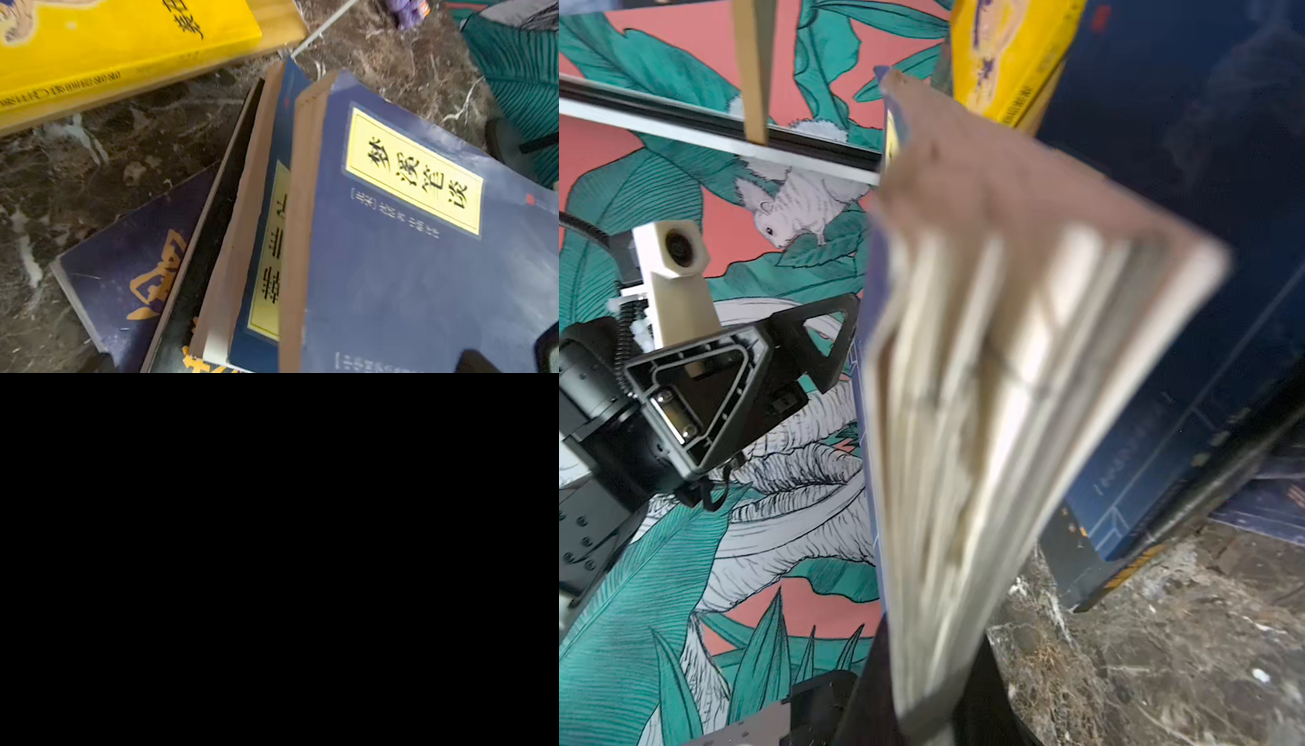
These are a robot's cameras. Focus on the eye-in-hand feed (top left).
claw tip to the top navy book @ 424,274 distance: 0.095 metres
